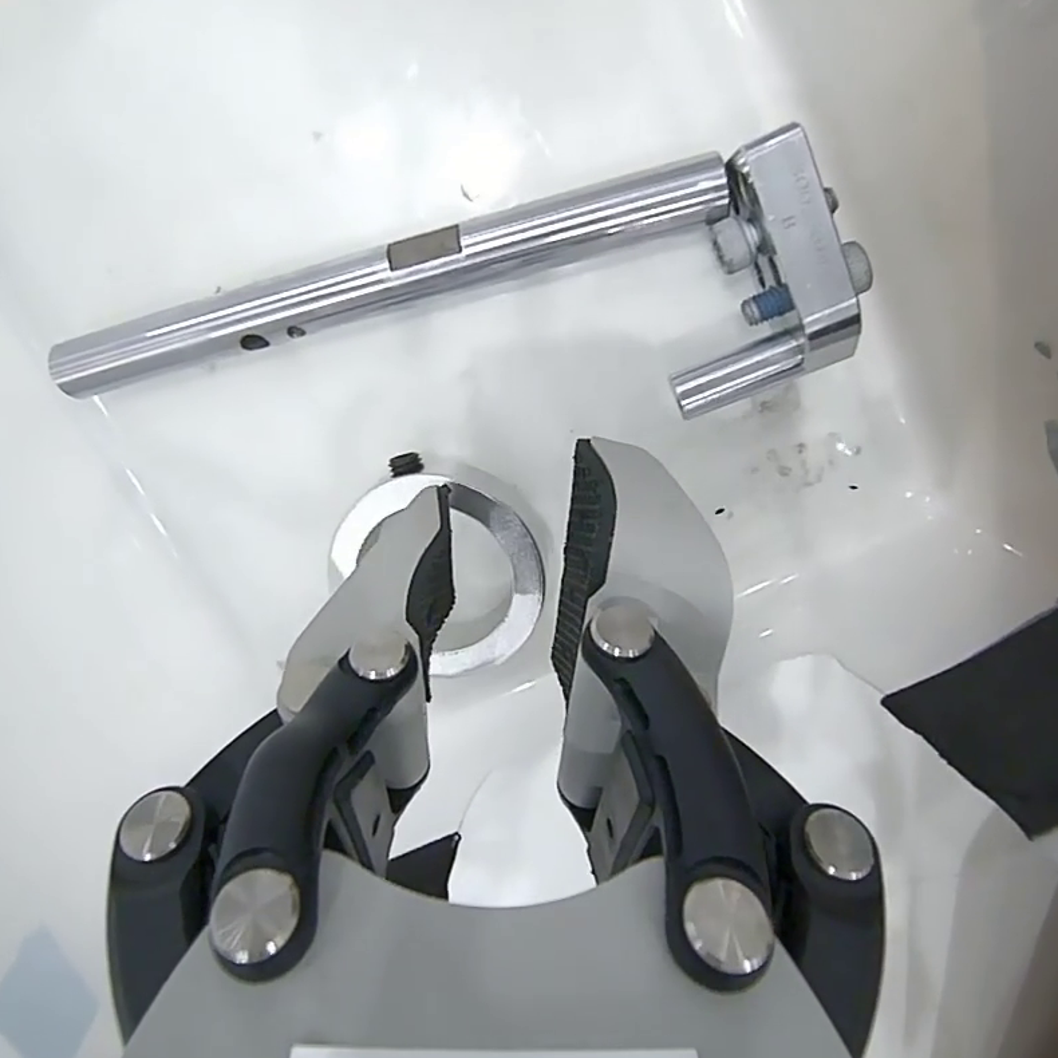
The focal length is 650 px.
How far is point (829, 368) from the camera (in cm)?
13.9
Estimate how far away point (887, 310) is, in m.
0.13
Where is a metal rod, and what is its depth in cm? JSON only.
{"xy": [658, 202], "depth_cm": 13.4}
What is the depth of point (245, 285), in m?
0.15
